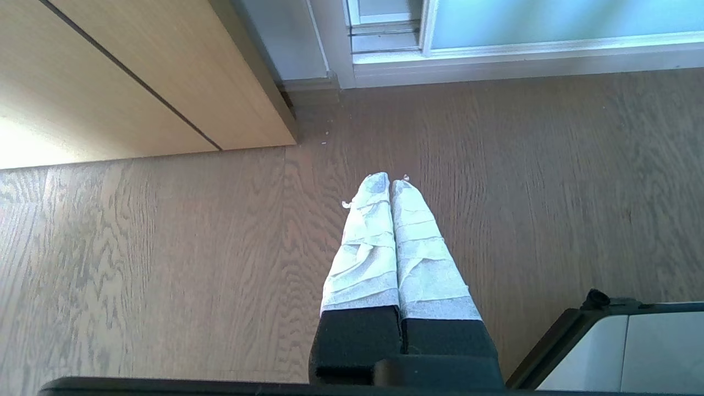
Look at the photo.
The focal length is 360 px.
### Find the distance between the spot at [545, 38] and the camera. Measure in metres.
I'd say 0.667 metres.

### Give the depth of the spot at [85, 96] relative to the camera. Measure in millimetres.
Looks like 528 millimetres.

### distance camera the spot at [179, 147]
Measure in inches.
Looks like 28.2 inches.

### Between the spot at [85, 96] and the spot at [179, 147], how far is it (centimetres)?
Best guess: 20.0 centimetres.

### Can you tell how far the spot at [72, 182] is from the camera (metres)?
Approximately 0.777 metres.

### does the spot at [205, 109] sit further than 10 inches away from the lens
Yep

